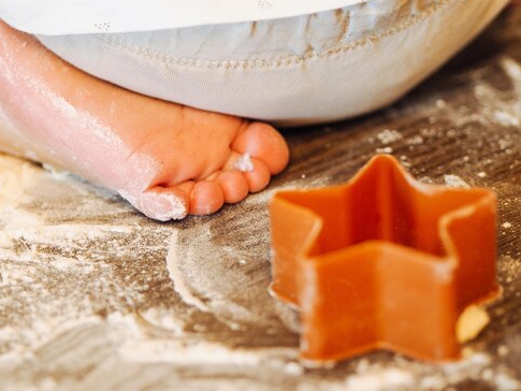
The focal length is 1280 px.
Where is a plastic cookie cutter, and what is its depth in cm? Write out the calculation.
Pixel: (384, 262)
Opposite edges: (274, 271), (495, 254)
Size in pixels = √((495 − 274)² + (271 − 254)²) = 222 px
Actual size ≈ 6.3 cm
Distance = focal length × actual size ÷ size in pixels = 1280 × 6.3 ÷ 222 = 36.3 cm
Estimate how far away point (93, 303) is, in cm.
39.4
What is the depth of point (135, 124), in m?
0.430
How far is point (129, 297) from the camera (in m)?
0.395
